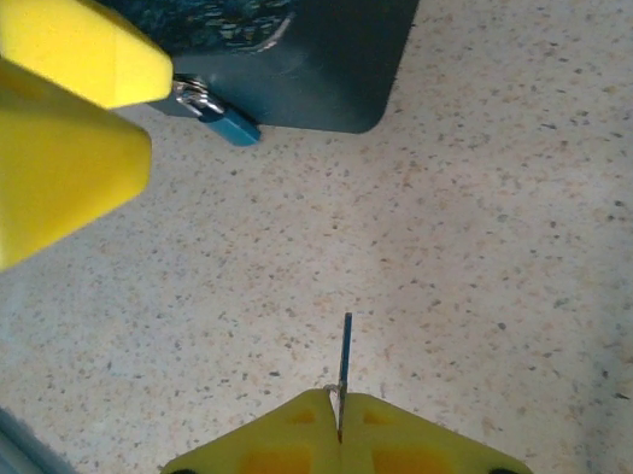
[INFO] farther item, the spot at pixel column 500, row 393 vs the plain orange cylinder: Plain orange cylinder not visible
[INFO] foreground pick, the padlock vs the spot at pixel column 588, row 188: spot at pixel column 588, row 188
